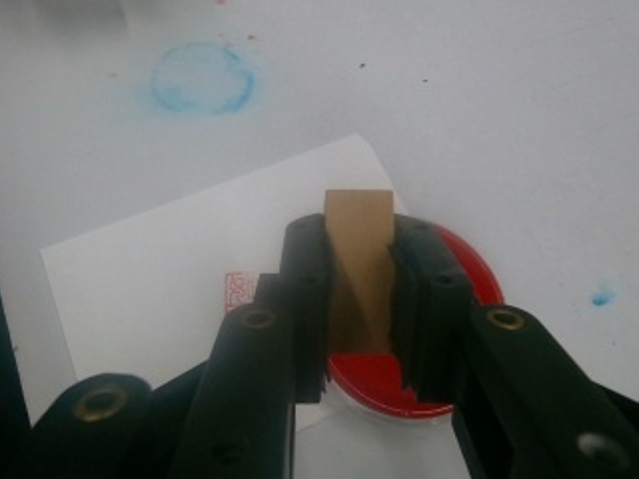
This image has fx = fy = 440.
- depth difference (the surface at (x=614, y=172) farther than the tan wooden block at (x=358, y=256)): 0.12 meters.
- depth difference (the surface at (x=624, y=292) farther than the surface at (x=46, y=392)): 0.04 meters.
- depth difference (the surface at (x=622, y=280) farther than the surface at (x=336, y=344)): 0.10 meters.
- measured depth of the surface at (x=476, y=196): 0.20 meters.
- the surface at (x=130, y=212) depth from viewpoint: 0.18 meters.
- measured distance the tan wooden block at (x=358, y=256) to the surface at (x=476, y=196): 0.13 meters.
